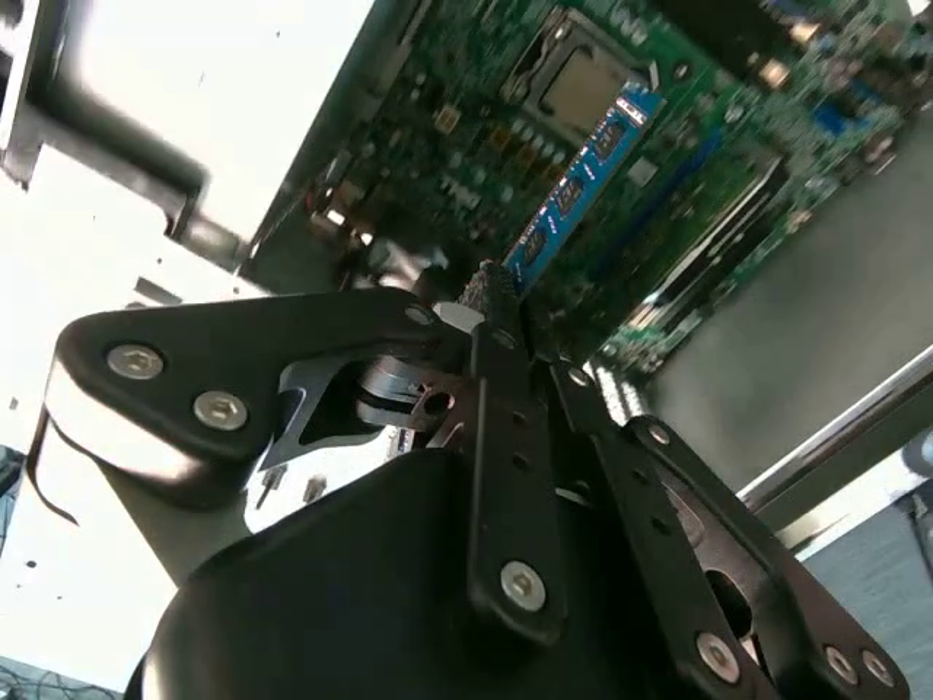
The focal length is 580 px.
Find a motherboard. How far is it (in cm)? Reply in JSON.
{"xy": [700, 133], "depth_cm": 32.1}
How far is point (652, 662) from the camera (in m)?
0.069
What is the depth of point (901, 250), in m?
0.280
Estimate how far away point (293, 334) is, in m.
0.096
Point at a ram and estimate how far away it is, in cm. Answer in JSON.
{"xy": [583, 168], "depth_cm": 14.9}
